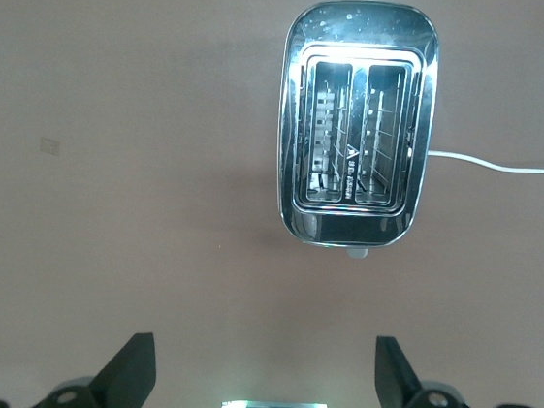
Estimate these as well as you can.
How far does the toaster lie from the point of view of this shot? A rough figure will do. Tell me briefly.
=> It's about 39 cm away.
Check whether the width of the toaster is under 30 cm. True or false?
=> true
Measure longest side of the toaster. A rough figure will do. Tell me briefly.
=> Roughly 25 cm.
